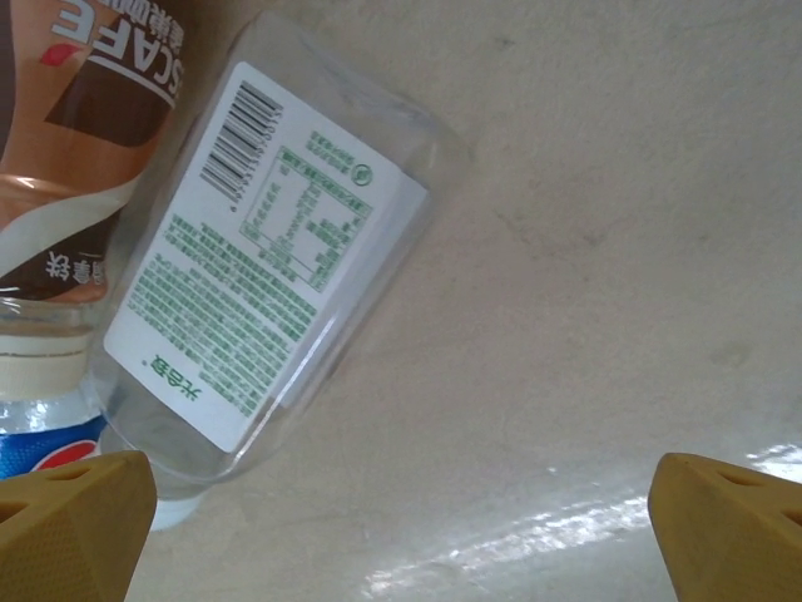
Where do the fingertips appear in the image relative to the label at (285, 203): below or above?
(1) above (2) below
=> 2
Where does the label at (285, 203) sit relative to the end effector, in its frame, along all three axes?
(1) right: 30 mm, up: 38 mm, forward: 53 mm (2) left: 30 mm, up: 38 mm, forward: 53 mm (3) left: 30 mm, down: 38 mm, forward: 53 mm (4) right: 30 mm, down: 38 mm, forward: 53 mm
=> 2
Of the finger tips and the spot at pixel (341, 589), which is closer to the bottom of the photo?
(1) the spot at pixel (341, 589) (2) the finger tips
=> 1
